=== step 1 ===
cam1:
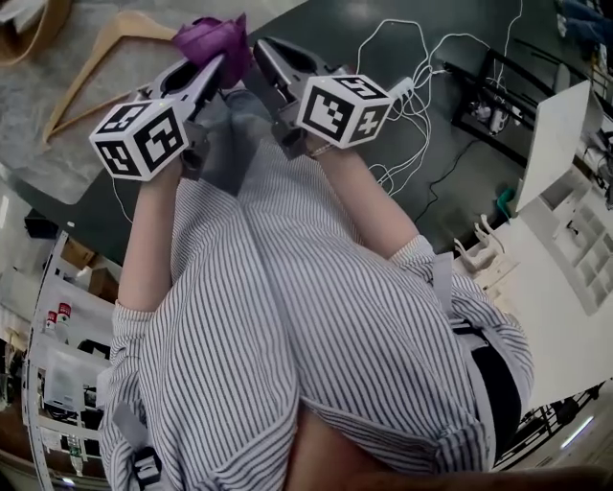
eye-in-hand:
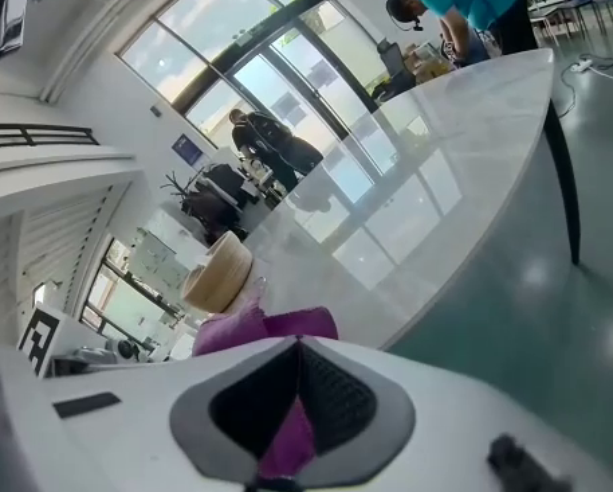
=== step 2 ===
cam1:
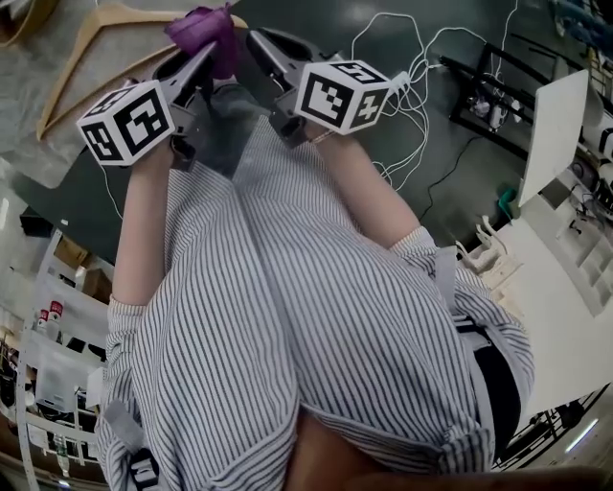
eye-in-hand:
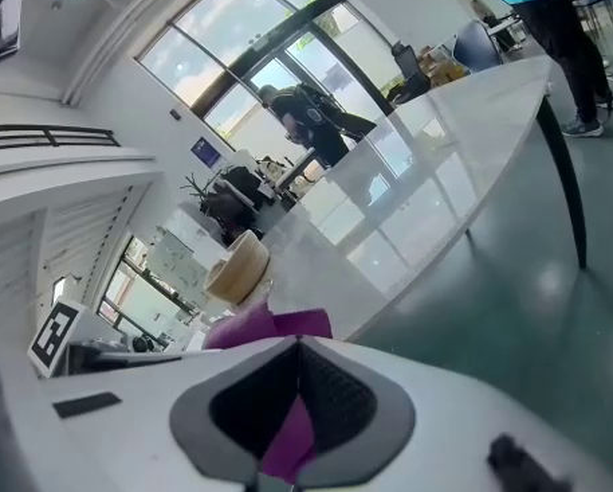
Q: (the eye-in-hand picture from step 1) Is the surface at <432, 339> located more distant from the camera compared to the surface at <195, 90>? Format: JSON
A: {"result": false}
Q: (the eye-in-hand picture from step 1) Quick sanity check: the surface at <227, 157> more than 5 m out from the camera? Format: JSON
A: {"result": false}
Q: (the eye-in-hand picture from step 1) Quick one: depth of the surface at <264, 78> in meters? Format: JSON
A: {"result_m": 2.74}
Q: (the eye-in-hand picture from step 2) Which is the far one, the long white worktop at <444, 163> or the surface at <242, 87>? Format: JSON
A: {"result": "surface at <242, 87>"}
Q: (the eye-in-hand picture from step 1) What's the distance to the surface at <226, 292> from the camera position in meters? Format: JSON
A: {"result_m": 0.41}
